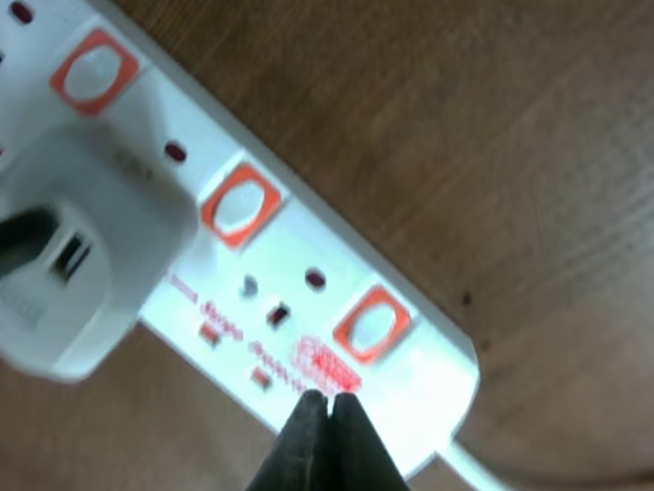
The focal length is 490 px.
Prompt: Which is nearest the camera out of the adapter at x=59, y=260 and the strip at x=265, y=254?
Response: the adapter

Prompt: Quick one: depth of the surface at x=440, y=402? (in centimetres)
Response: 15.9 cm

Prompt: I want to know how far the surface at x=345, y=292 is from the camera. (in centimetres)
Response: 14.9 cm

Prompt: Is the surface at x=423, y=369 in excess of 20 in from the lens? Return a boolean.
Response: false

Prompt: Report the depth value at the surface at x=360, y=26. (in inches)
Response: 5.8 in

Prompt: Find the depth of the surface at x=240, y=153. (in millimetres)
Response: 144 mm

